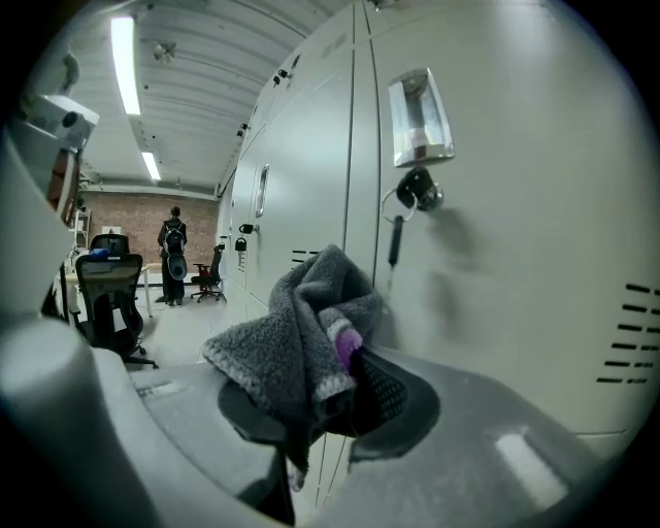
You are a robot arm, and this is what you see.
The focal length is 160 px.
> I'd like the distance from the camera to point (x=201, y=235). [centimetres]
The camera is 382.6 cm from point (x=201, y=235).
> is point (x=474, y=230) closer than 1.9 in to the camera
No
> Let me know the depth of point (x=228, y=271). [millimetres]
Point (x=228, y=271) sits about 527 mm away.
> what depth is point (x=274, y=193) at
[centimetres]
About 24.5 cm.
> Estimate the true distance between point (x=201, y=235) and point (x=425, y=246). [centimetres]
approx 545.8 cm
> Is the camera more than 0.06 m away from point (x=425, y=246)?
Yes
